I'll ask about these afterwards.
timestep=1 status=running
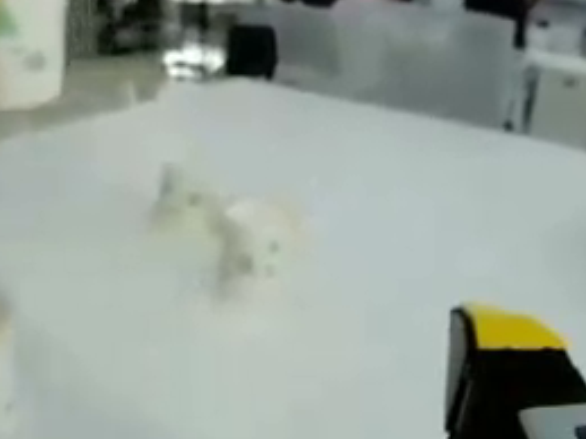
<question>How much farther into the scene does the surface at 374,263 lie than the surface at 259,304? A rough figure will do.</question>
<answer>84 mm</answer>
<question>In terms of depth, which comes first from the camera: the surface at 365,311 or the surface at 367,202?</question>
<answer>the surface at 365,311</answer>
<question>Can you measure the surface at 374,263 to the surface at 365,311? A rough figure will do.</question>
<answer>86 mm</answer>
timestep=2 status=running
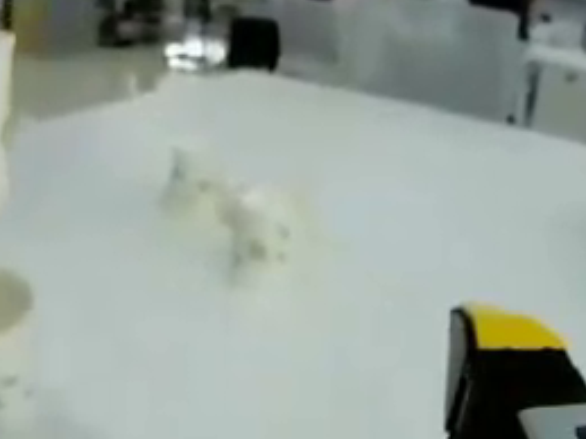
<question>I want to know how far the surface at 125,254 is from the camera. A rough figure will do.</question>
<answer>461 mm</answer>
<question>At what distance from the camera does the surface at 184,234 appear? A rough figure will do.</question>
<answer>513 mm</answer>
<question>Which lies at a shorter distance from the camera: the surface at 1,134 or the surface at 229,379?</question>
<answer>the surface at 1,134</answer>
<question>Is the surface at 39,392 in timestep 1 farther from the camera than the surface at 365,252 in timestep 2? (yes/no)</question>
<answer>no</answer>
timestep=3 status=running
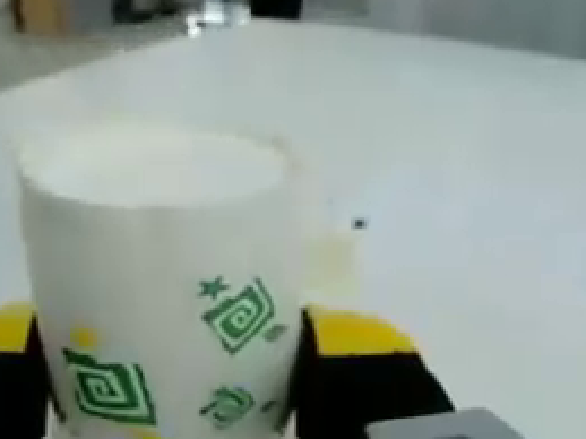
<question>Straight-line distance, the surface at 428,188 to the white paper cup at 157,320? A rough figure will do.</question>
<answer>306 mm</answer>
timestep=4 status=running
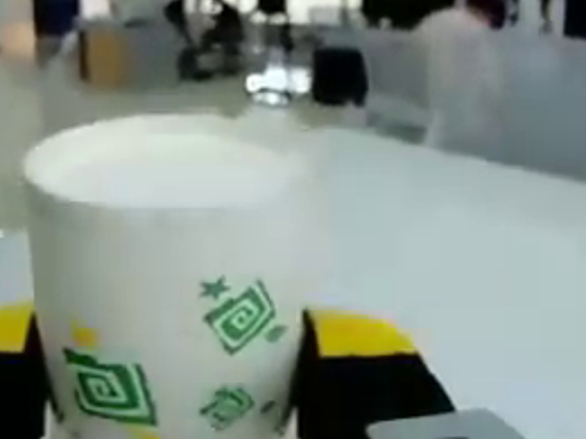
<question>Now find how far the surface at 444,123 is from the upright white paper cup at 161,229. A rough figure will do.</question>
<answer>1019 mm</answer>
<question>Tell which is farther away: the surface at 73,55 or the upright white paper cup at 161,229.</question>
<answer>the surface at 73,55</answer>
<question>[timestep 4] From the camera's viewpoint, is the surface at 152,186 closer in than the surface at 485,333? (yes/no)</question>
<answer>yes</answer>
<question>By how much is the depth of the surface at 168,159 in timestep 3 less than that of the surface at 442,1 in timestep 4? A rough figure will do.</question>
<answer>4552 mm</answer>
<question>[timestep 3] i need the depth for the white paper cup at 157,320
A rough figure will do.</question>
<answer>74 mm</answer>
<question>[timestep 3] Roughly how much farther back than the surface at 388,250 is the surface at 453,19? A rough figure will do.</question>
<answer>509 mm</answer>
